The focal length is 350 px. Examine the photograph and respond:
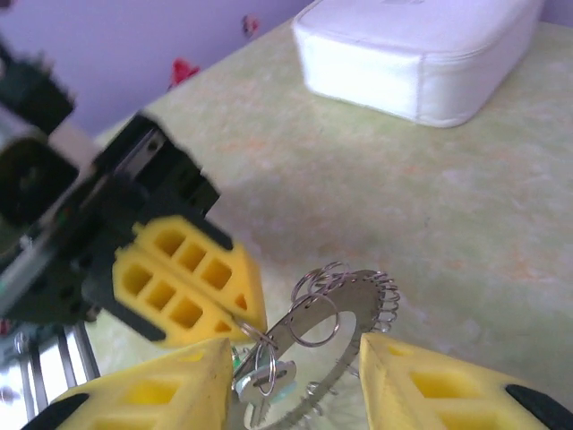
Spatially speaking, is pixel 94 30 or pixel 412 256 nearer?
pixel 412 256

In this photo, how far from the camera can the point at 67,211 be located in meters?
0.145

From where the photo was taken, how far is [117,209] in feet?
0.462

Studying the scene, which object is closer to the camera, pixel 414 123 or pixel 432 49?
pixel 432 49

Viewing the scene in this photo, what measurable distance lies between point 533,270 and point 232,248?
0.898 ft

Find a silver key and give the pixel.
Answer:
[265,384]

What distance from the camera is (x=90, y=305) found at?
0.556 feet

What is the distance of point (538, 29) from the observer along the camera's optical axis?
47.8 cm

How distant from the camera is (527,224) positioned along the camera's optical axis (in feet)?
1.033

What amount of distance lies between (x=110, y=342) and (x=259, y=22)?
68.3cm

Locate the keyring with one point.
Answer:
(363,300)

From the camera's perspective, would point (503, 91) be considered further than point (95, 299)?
Yes

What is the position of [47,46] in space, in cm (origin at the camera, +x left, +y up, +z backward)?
(39.1, 27.4, -55.8)

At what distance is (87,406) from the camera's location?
6.0 centimetres

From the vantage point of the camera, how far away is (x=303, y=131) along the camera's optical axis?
468 mm

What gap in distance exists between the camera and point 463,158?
0.377 metres

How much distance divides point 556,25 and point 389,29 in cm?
26.6

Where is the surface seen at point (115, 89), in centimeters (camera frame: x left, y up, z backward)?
(32.7, 23.8, -65.1)

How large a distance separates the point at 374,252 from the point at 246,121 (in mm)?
287
